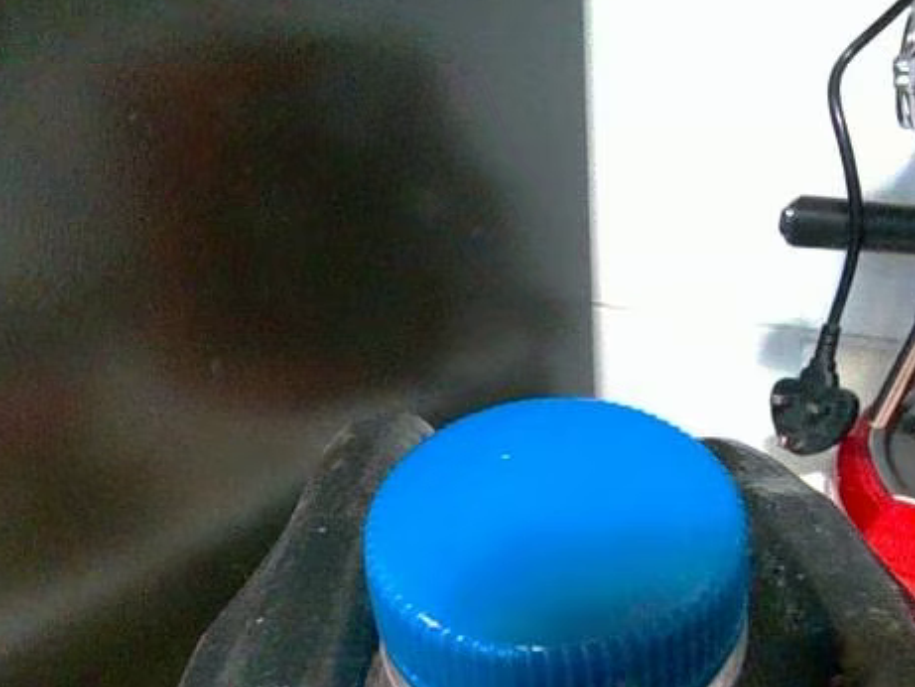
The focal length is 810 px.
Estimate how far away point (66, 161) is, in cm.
27.1
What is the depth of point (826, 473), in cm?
44.1
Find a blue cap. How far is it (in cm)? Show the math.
Location: (558, 541)
Edge pixels: (368, 574), (747, 574)
Apparent span = 747 - 368 = 379 px
Actual span ≈ 2.9 cm
Depth = focal length * actual span / apparent span = 810 * 2.9 / 379 = 6.2 cm
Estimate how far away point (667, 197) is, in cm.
57.0
